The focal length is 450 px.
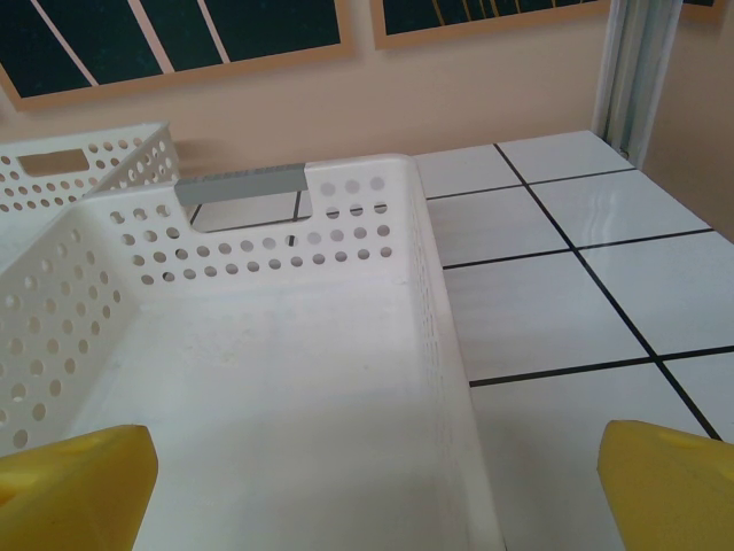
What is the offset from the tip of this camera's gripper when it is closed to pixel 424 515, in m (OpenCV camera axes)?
(0.021, 0.058, 0.084)

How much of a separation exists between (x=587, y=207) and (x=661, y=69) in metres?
0.18

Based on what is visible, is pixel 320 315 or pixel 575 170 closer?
pixel 320 315

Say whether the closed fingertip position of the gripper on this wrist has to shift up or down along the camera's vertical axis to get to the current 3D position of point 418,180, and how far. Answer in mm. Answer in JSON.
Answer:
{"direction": "up", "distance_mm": 85}

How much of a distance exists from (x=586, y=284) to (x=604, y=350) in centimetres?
5.6

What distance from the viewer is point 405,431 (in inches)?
8.23

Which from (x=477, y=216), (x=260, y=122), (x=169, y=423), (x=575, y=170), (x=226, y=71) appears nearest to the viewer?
(x=169, y=423)

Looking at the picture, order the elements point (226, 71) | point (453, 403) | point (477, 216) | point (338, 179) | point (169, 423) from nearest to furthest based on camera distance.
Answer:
point (453, 403), point (169, 423), point (338, 179), point (477, 216), point (226, 71)

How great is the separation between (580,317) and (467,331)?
64 millimetres

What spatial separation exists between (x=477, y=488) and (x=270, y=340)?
185 millimetres

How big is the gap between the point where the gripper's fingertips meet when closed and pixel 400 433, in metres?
0.12

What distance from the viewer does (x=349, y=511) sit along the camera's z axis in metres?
0.18

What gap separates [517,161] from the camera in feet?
1.39

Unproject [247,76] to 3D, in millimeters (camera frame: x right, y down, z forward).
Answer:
(-113, -193, 427)

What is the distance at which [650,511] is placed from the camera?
0.08m

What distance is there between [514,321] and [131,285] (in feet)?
0.80

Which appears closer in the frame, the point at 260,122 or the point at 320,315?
the point at 320,315

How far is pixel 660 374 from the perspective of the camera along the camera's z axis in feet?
0.71

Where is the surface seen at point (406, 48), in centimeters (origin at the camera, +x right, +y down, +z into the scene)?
(3.7, -21.7, 42.3)

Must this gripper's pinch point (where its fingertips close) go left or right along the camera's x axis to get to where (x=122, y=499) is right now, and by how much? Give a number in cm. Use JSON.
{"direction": "left", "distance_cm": 4.7}

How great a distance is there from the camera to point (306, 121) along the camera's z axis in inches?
17.88

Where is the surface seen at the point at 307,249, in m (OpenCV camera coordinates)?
(-0.037, -0.019, 0.289)

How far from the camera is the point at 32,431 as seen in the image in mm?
216

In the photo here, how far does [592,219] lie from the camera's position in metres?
0.33

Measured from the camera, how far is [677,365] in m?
0.22

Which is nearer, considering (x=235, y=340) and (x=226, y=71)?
(x=235, y=340)

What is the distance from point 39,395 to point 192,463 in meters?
0.09
